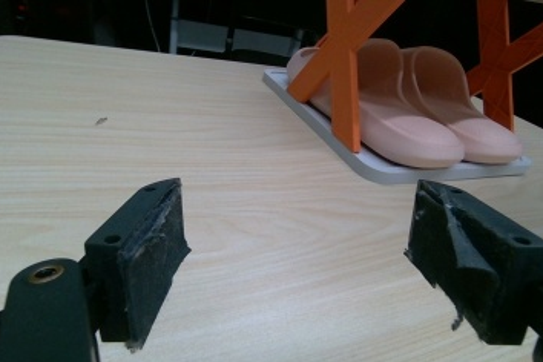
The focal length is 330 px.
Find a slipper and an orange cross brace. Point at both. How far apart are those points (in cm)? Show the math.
Slipper: at (436, 88), depth ≈ 37.0 cm
Orange cross brace: at (505, 57), depth ≈ 38.6 cm
Difference in the image plane ≈ 9.8 cm
Depth difference = 38.6 - 37.0 = 1.6 cm
Distance = √(difference in the image plane² + depth difference²) = √(9.8² + 1.6²) = 9.9 cm
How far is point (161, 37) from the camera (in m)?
1.938
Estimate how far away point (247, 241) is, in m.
0.192
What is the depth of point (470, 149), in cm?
32.5
